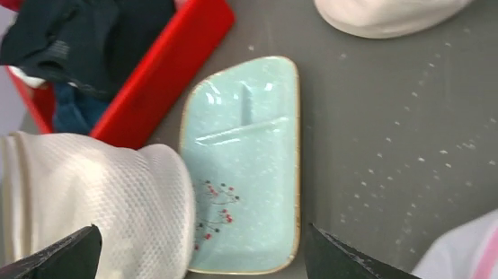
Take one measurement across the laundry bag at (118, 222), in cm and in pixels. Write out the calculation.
Actual size ≈ 15.2 cm
Endpoints: (3, 219), (193, 225)
Apparent size = √((193 − 3)² + (225 − 219)²) = 190 px
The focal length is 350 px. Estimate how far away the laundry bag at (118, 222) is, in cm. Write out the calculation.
Depth = focal length × actual size / apparent size = 350 × 15.2 / 190 = 28.0 cm
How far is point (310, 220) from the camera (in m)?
0.311
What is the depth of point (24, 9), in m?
0.496
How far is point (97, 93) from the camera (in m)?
0.434
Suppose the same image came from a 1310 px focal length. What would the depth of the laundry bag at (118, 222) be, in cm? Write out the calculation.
Depth = focal length × actual size / apparent size = 1310 × 15.2 / 190 = 104.8 cm
